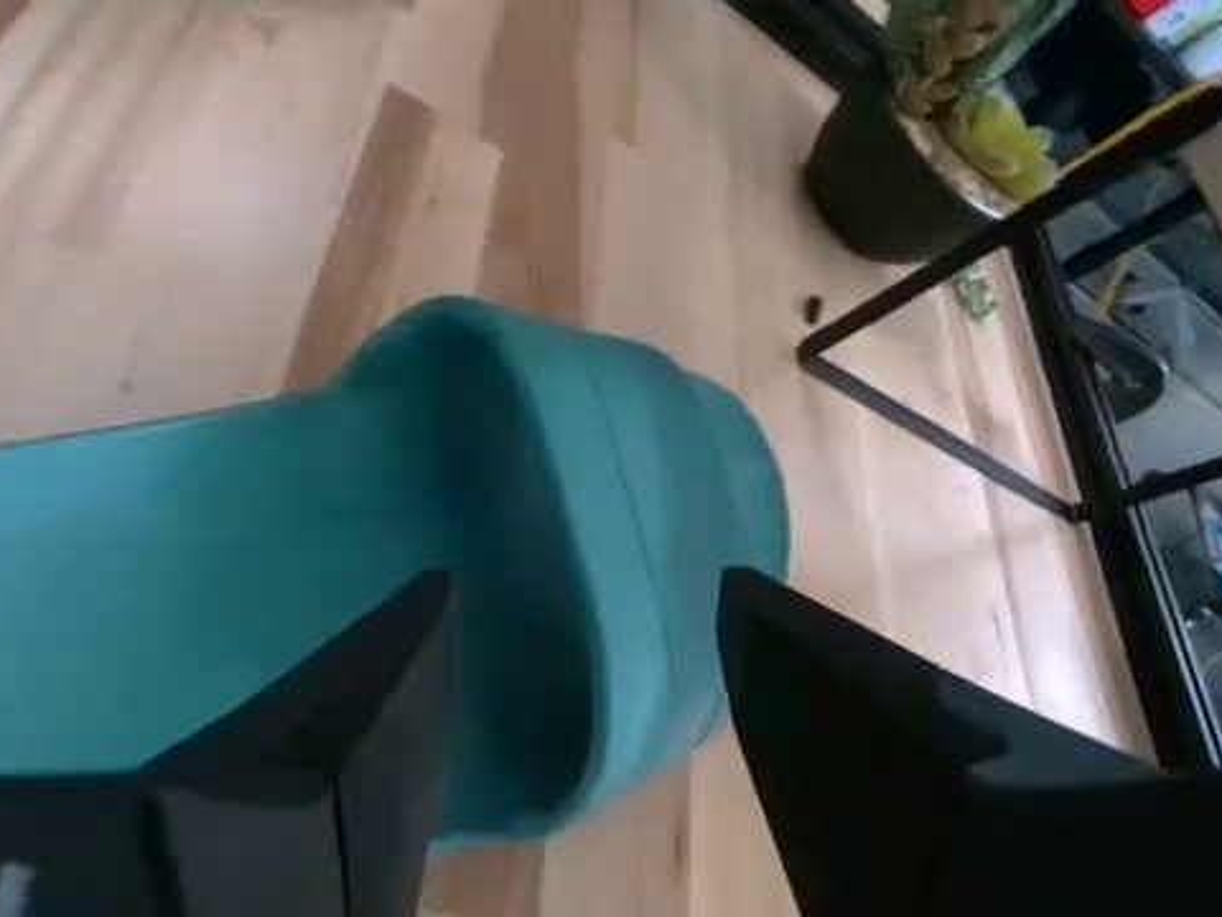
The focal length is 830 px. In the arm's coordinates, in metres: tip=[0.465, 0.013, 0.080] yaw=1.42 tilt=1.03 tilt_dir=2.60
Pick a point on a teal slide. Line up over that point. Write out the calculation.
Teal slide: pixel (3, 610)
Where the gripper would land: (345, 737)
Gap right in the picture ~ -0.067 m
Gap up in the picture ~ 0.004 m
Picture right, in the arm's axes = (cos(yaw), sin(yaw)) = (cos(1.42), sin(1.42)) = (0.150, 0.989)
Picture up, in the arm's axes = (-sin(yaw), cos(yaw)) = (-0.989, 0.150)
Move = gap right * picture right + gap up * picture up = -0.067 * (0.150, 0.989) + 0.004 * (-0.989, 0.150) = (-0.014, -0.066) m
New position = tip + move = (0.465, 0.013) + (-0.014, -0.066) = (0.451, -0.053) m
Length of the move = sqrt((-0.014)**2 + (-0.066)**2) = 0.067 m
Lined up already (within 0.02 m)? 0.067 >= 0.02, so no
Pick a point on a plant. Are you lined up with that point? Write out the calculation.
Plant: pixel (958, 39)
Where the gripper would land: (345, 737)
Gap right in the picture ~ 0.196 m
Gap up in the picture ~ 0.288 m
Picture right, in the arm's axes = (cos(yaw), sin(yaw)) = (cos(1.42), sin(1.42)) = (0.150, 0.989)
Picture up, in the arm's axes = (-sin(yaw), cos(yaw)) = (-0.989, 0.150)
Move = gap right * picture right + gap up * picture up = 0.196 * (0.150, 0.989) + 0.288 * (-0.989, 0.150) = (-0.255, 0.237) m
New position = tip + move = (0.465, 0.013) + (-0.255, 0.237) = (0.210, 0.250) m
Length of the move = sqrt((-0.255)**2 + 0.237**2) = 0.348 m
Lined up (within 0.02 m)? 0.348 >= 0.02, so no
